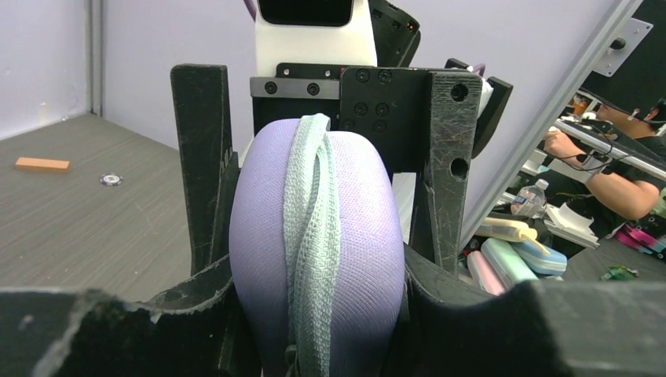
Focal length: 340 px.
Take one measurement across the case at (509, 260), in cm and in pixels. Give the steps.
Actual size ≈ 6.7 cm
Endpoints: (495, 270), (518, 255)
Size in pixels = √((518 − 495)² + (270 − 255)²) = 27 px
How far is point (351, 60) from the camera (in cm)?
16.5
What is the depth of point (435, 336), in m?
0.062
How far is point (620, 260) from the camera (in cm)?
329.1
